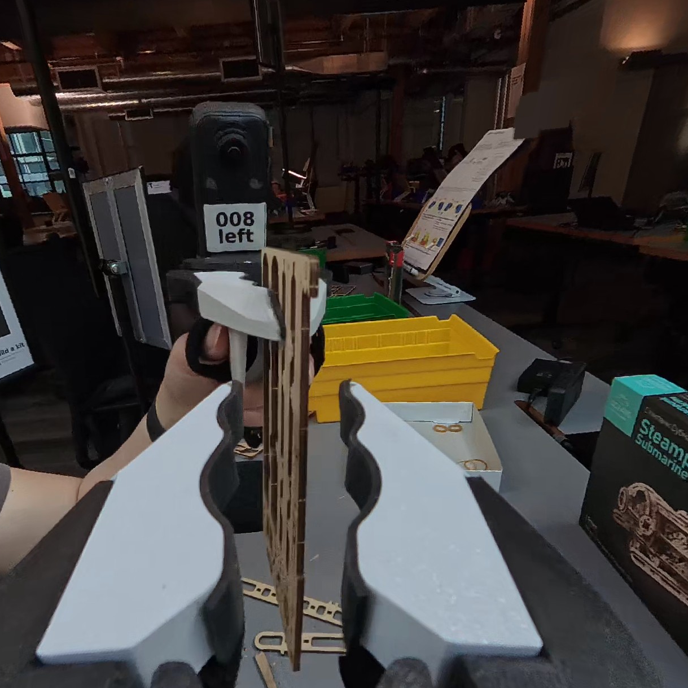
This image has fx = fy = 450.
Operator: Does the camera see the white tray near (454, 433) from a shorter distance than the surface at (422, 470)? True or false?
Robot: false
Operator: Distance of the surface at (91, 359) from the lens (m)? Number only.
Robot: 1.308
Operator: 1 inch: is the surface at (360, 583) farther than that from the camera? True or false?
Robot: true
